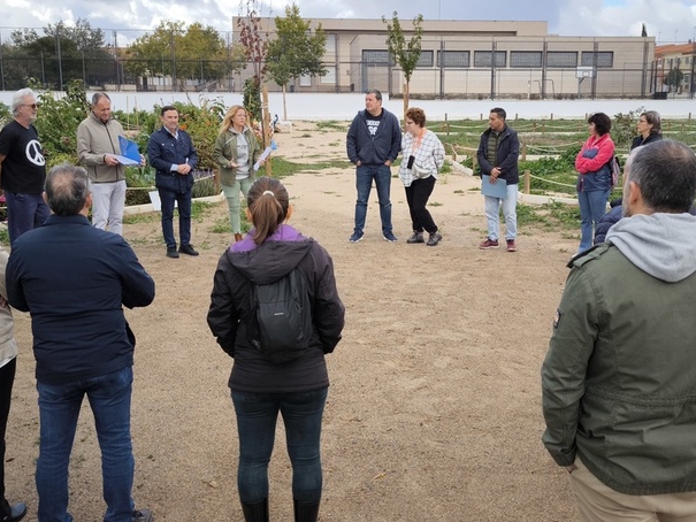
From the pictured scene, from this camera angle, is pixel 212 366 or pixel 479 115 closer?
pixel 212 366

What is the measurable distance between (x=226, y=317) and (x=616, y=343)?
1600 millimetres

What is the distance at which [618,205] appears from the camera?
418 cm

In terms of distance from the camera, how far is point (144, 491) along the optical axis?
4048 mm

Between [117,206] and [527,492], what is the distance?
6290 mm

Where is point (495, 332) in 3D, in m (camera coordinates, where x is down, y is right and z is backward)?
(0.64, 1.32, -6.42)

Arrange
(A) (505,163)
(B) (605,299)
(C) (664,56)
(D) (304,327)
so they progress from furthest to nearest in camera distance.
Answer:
(C) (664,56) > (A) (505,163) > (D) (304,327) > (B) (605,299)

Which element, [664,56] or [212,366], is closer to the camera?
[212,366]

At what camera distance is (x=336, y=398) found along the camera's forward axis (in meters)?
5.17

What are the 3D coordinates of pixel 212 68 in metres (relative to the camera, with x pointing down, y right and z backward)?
(-9.53, -6.67, -36.21)

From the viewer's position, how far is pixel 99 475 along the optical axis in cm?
423

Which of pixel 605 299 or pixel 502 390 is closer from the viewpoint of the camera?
pixel 605 299

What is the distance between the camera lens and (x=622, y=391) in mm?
2143

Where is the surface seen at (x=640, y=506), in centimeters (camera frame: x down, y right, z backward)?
(75, 90, -217)

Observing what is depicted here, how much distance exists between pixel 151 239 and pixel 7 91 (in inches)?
1067

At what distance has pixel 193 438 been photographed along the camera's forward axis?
464cm

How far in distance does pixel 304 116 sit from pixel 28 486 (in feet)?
113

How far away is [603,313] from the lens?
6.83 feet

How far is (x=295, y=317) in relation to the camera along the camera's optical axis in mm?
2885

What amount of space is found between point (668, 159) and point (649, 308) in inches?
19.1

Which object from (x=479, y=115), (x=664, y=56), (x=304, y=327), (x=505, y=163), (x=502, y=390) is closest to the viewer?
(x=304, y=327)

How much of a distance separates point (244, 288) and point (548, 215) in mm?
9364

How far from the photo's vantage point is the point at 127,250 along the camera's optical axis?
11.0 ft
